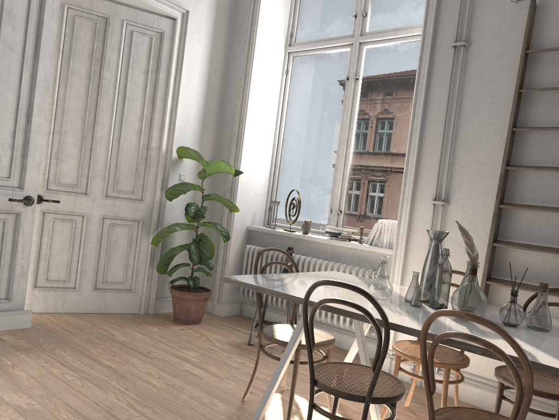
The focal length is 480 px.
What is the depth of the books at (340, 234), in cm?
450.8
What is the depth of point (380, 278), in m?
2.436
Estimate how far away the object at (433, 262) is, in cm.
257.7
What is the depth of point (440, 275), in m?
2.386
